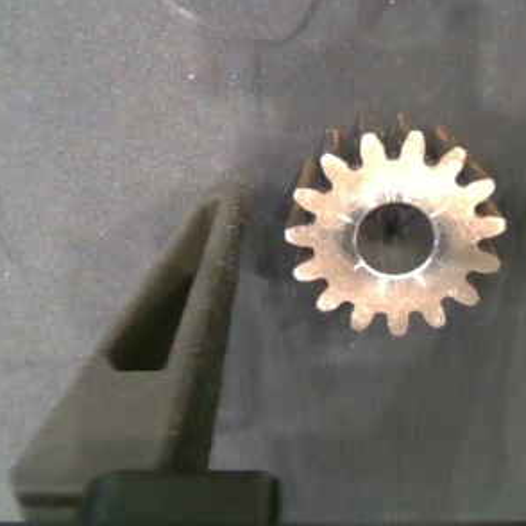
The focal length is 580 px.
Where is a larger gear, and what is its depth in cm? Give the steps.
Location: (403, 183)
Endpoints: (373, 133), (413, 309)
Apparent size = √((413 − 373)² + (309 − 133)²) = 180 px
Real size ≈ 3.5 cm
Distance from the camera = focal length × real size ÷ apparent size = 580 × 3.5 ÷ 180 = 11.3 cm
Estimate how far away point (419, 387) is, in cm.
15.0
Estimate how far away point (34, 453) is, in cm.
6.7
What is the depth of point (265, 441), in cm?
15.8
